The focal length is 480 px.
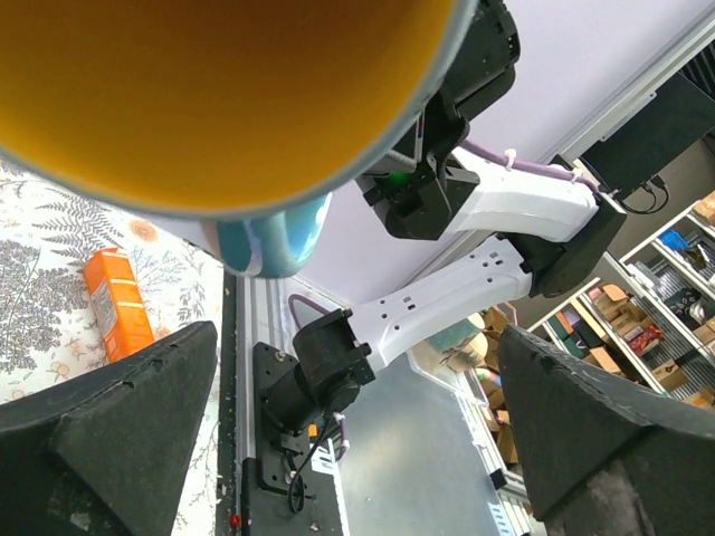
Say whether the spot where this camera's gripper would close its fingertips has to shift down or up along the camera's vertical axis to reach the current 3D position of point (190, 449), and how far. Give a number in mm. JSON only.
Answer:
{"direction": "down", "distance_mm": 28}

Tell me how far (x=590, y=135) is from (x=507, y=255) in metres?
0.390

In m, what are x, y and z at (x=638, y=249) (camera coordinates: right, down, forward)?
(2.282, -0.149, 3.861)

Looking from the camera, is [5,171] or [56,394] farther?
[5,171]

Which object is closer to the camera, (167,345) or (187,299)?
(167,345)

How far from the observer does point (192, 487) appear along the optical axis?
428 mm

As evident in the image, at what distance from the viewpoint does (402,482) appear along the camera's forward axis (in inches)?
25.50

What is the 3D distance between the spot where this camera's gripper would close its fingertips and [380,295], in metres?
0.765

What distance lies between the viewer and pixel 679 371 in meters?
3.238

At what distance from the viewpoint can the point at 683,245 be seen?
3.613 m

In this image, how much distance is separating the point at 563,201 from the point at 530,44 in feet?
1.195

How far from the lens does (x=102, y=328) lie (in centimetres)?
47.1

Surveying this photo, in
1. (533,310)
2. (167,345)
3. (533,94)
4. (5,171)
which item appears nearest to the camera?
(167,345)

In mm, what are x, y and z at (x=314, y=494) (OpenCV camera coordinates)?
(-46, 245, 515)

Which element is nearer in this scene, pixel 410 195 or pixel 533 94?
pixel 410 195

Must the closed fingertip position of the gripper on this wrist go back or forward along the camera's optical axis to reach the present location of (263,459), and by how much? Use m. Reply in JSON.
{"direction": "forward", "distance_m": 0.345}

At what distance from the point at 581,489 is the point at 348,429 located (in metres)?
0.582

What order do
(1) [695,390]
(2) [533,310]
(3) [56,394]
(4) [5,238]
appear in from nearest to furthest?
1. (3) [56,394]
2. (4) [5,238]
3. (1) [695,390]
4. (2) [533,310]

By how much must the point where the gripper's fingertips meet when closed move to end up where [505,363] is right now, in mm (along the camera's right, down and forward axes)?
(44, 7, -10)

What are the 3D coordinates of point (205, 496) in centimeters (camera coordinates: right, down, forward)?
(-13.8, 20.7, 43.0)

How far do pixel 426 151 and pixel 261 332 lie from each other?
424 millimetres

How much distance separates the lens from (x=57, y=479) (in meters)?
0.073

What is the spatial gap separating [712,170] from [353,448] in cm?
454.2

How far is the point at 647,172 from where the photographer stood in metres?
0.867

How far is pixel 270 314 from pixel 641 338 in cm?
360.8

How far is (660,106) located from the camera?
84.5 cm

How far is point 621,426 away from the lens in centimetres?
7.8
